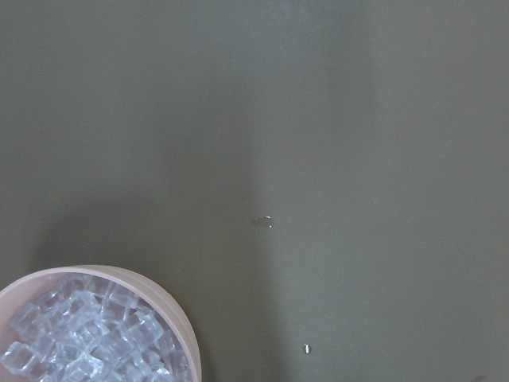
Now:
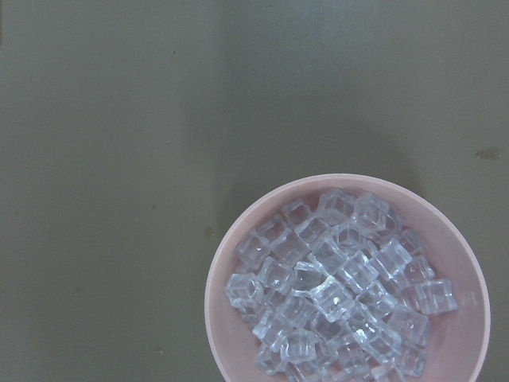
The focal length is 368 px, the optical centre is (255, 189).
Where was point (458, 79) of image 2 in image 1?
[236, 153]
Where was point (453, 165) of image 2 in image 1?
[232, 232]
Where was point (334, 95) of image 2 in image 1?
[127, 164]
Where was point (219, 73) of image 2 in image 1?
[22, 138]
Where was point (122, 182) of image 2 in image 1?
out of view
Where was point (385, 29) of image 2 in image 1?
[171, 101]
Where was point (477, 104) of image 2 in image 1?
[253, 177]
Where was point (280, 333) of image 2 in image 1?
out of view
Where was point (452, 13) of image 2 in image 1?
[231, 88]
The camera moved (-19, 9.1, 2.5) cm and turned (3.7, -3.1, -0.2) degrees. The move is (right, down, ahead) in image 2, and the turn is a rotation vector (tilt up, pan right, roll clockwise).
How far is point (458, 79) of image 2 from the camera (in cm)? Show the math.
Match in image 1: (236, 153)
Lens distortion: small
Without the rotation = (236, 153) rotated by (-3.7, 3.1, 0.2) degrees = (256, 177)
Shift in x = 256 − 458 = -202 px
Pixels from centre = 256 − 255 = 1 px
Depth = (focal length × move right − pixels from centre × move ahead) ÷ shift = (368 × (-19) − 1 × 2.5) ÷ (-202) = (-6992 − 2.5) ÷ (-202) = -6994.5 ÷ (-202) = 34.6 cm
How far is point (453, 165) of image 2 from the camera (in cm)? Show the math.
Match in image 1: (232, 232)
Lens distortion: small
Without the rotation = (232, 232) rotated by (-3.7, 3.1, 0.2) degrees = (252, 256)
Shift in x = 252 − 453 = -201 px
Pixels from centre = 252 − 255 = -3 px
Depth = (focal length × move right − pixels from centre × move ahead) ÷ shift = (368 × (-19) − (-3) × 2.5) ÷ (-201) = (-6992 − (-7.5)) ÷ (-201) = -6984.5 ÷ (-201) = 34.7 cm
